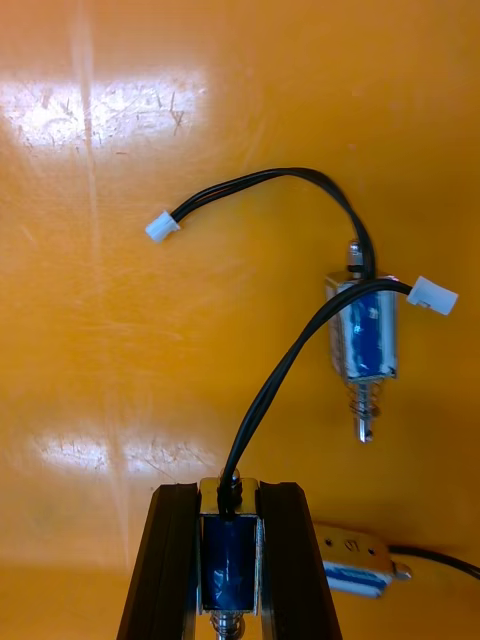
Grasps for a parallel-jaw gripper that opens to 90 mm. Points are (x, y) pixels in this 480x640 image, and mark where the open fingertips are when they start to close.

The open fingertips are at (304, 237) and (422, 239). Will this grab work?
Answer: Yes

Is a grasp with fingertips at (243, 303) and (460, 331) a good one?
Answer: Yes

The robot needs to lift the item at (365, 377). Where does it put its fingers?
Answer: [[266, 309], [439, 326]]

